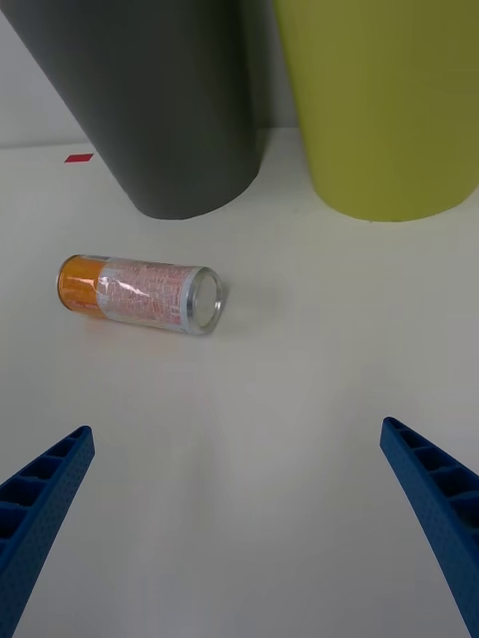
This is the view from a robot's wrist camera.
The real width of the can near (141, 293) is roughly 5cm.
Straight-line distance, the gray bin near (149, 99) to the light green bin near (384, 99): 18cm.
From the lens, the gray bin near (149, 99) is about 31cm away.
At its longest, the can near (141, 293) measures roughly 14cm.
